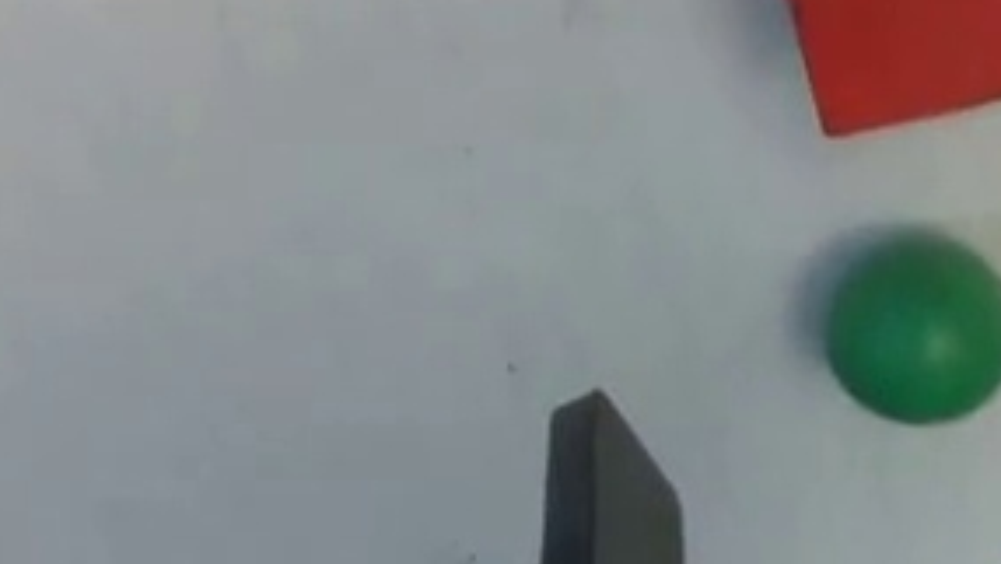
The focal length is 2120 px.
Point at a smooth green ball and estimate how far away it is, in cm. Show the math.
Pixel: (918, 310)
Opposite edges: (855, 264), (989, 398)
Apparent size = √((989 - 855)² + (398 - 264)²) = 190 px
Actual size ≈ 4.3 cm
Depth = focal length · actual size / apparent size = 2120 · 4.3 / 190 = 48.0 cm
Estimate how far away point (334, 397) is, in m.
0.535
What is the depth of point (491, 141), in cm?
48.2
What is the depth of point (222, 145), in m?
0.486
